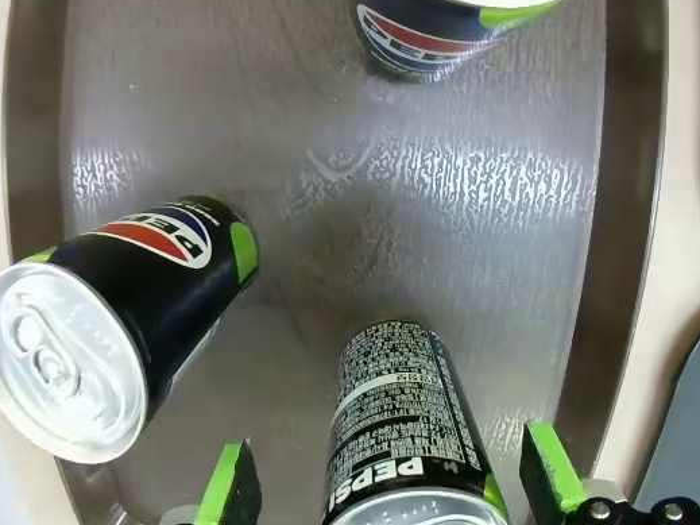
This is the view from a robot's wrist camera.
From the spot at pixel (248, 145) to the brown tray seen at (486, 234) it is 10.8 cm.
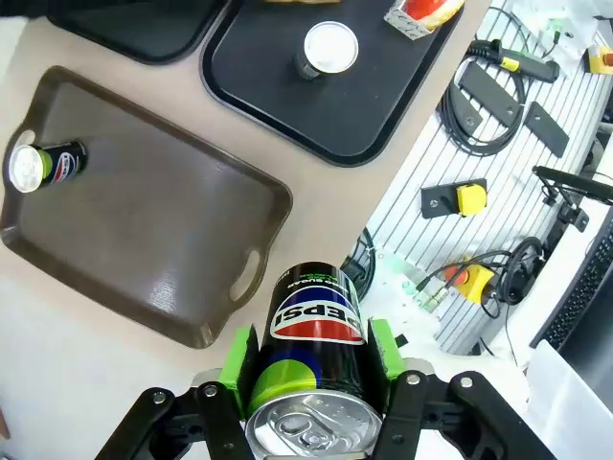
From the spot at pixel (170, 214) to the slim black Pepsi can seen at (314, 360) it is 38.1 cm.
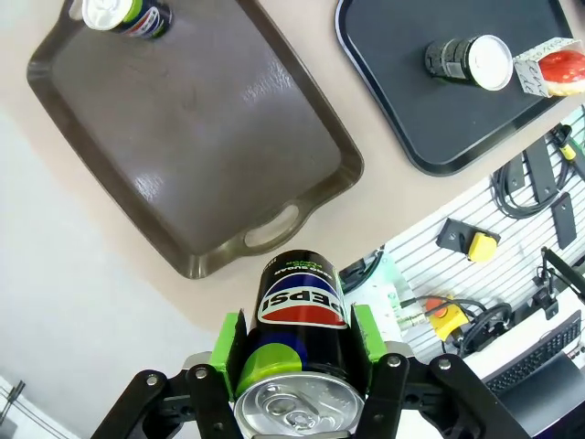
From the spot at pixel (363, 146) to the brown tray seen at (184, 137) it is 21.7 cm.
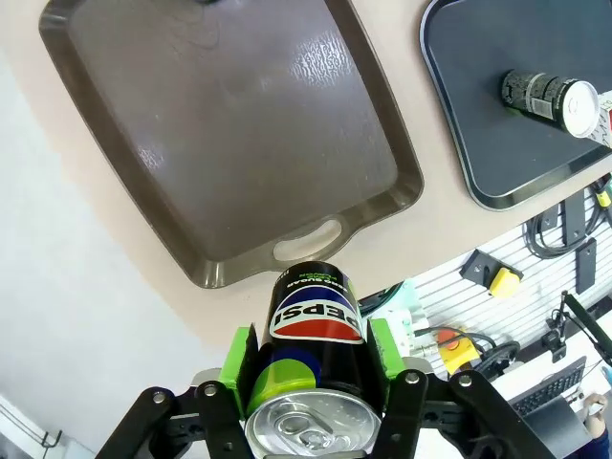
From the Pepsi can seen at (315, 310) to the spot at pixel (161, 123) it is 27.8 cm.
